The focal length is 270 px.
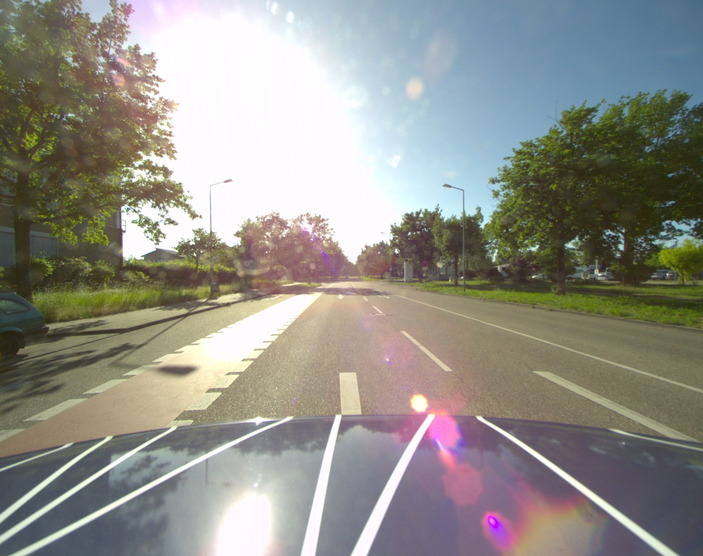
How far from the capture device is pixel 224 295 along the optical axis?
21.7 meters

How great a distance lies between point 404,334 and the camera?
762 centimetres

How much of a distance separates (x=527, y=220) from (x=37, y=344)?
1878 centimetres

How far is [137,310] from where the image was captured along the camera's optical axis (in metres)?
12.6

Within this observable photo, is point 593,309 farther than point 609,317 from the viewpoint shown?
Yes

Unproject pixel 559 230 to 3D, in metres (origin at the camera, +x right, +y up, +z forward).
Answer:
(10.17, 2.32, 13.98)

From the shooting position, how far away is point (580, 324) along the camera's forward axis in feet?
32.5

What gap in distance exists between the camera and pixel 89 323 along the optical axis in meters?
9.66

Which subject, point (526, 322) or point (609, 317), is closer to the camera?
point (526, 322)

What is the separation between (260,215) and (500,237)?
38.0m

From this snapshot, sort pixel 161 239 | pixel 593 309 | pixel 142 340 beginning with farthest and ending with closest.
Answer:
pixel 161 239 > pixel 593 309 > pixel 142 340

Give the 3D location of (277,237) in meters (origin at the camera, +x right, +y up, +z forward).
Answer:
(-12.26, 6.63, 44.33)

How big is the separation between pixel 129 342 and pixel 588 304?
17.7 m

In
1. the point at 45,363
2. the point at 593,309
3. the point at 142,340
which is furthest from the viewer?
the point at 593,309

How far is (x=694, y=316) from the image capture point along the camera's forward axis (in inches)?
379

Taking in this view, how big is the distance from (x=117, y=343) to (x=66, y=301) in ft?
19.5

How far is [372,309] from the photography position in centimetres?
1310

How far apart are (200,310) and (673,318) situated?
18.5 meters

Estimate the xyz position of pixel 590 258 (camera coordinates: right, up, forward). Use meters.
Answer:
(10.65, 0.88, 12.79)

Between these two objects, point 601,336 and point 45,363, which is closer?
point 45,363

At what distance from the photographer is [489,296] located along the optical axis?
1868 cm

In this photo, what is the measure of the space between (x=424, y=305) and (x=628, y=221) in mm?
10047

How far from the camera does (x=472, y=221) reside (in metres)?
30.3
